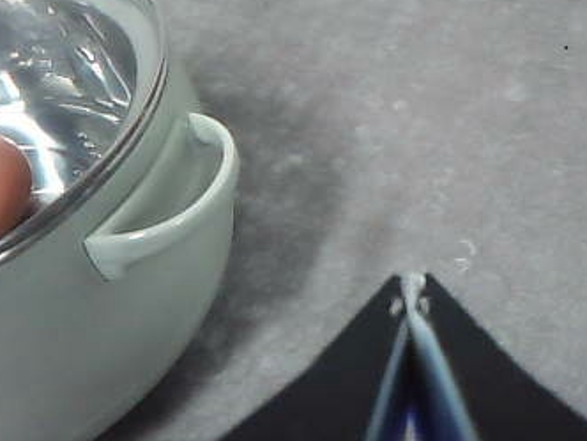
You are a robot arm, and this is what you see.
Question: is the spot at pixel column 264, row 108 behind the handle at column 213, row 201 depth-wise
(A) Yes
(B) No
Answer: (A)

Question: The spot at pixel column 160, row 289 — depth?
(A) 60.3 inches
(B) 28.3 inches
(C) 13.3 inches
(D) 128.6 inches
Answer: (C)

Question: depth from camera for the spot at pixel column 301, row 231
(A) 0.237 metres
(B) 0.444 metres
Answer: (B)

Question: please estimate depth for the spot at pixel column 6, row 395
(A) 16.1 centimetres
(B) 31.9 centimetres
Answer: (B)

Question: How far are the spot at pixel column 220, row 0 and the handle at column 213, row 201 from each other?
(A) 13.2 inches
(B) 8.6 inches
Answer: (A)

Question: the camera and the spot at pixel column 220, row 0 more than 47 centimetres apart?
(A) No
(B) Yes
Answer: (B)

